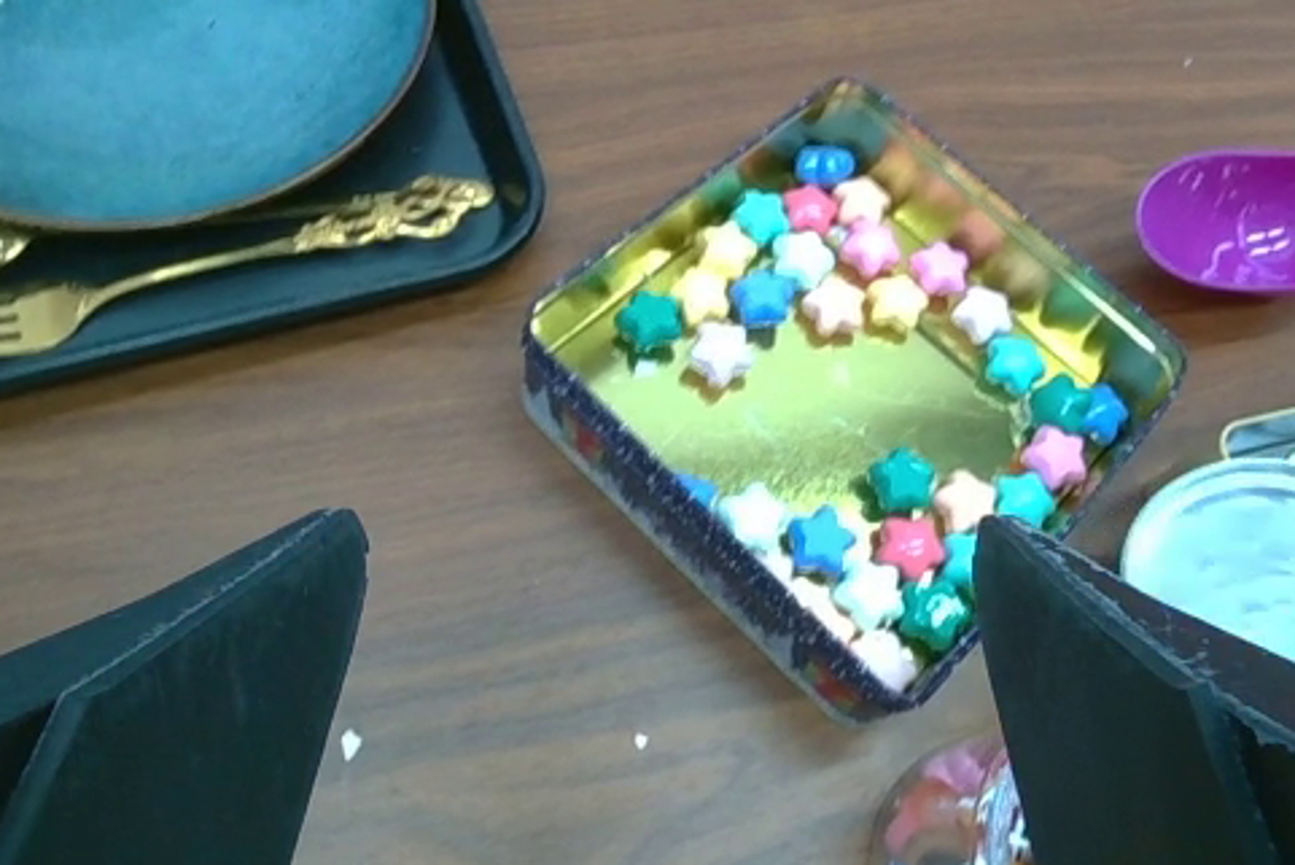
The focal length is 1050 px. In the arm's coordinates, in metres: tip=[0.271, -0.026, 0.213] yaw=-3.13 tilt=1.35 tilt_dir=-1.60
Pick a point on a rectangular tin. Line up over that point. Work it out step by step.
Rectangular tin: at (819, 410)
Where the gripper would land: (595, 758)
Offset right in the image ≈ 0.075 m
Offset up in the image ≈ 0.121 m
Image right, in the arm's axes = (cos(yaw), sin(yaw)) = (cos(-3.13), sin(-3.13)) = (-1.000, -0.012)
Image up, in the arm's axes = (-sin(yaw), cos(yaw)) = (0.012, -1.000)
Move = offset right × image right + offset up × image up = 0.075 × (-1.000, -0.012) + 0.121 × (0.012, -1.000) = (-0.074, -0.122) m
Target = tip + move = (0.271, -0.026) + (-0.074, -0.122) = (0.197, -0.148) m
Distance to move = √((-0.074)² + (-0.122)²) = 0.143 m
Lined up to begin with (within 0.02 m)? 0.143 ≥ 0.02, so no
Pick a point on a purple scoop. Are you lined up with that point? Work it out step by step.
Purple scoop: at (1231, 219)
Where the gripper would land: (595, 758)
Offset right in the image ≈ 0.257 m
Offset up in the image ≈ 0.217 m
Image right, in the arm's axes = (cos(yaw), sin(yaw)) = (cos(-3.13), sin(-3.13)) = (-1.000, -0.012)
Image up, in the arm's axes = (-sin(yaw), cos(yaw)) = (0.012, -1.000)
Move = offset right × image right + offset up × image up = 0.257 × (-1.000, -0.012) + 0.217 × (0.012, -1.000) = (-0.254, -0.220) m
Target = tip + move = (0.271, -0.026) + (-0.254, -0.220) = (0.017, -0.246) m
Distance to move = √((-0.254)² + (-0.220)²) = 0.336 m
Lined up (within 0.02 m)? 0.336 ≥ 0.02, so no
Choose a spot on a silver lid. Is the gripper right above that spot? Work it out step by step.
Silver lid: at (1255, 545)
Where the gripper would land: (595, 758)
Offset right in the image ≈ 0.207 m
Offset up in the image ≈ 0.061 m
Image right, in the arm's axes = (cos(yaw), sin(yaw)) = (cos(-3.13), sin(-3.13)) = (-1.000, -0.012)
Image up, in the arm's axes = (-sin(yaw), cos(yaw)) = (0.012, -1.000)
Move = offset right × image right + offset up × image up = 0.207 × (-1.000, -0.012) + 0.061 × (0.012, -1.000) = (-0.206, -0.063) m
Target = tip + move = (0.271, -0.026) + (-0.206, -0.063) = (0.065, -0.089) m
Distance to move = √((-0.206)² + (-0.063)²) = 0.215 m
Lined up (within 0.02 m)? 0.215 ≥ 0.02, so no
